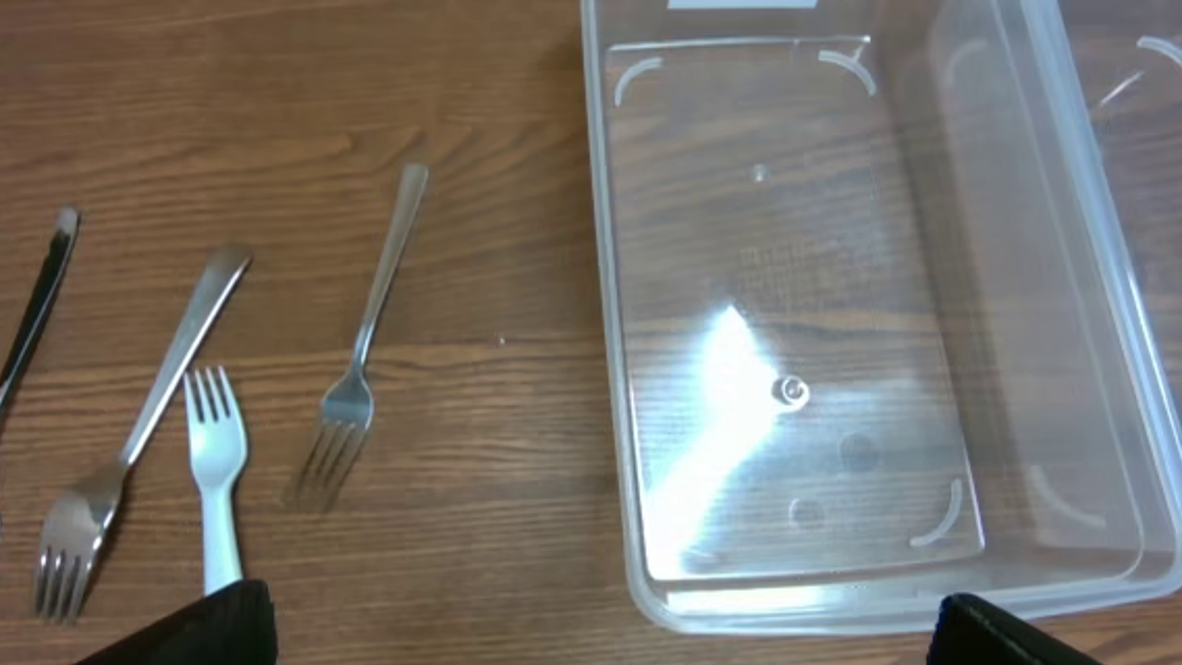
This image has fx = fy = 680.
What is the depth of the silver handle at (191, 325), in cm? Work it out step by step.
Physical size ≈ 10.8 cm
Edges: (124, 444), (237, 246)
Size in the image = √((237 − 124)² + (444 − 246)²) = 228 px
Distance from the camera = focal length × physical size ÷ size in the image = 680 × 10.8 ÷ 228 = 32.2 cm
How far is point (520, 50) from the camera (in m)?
0.38
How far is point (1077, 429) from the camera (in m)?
0.26
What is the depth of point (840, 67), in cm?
37.9
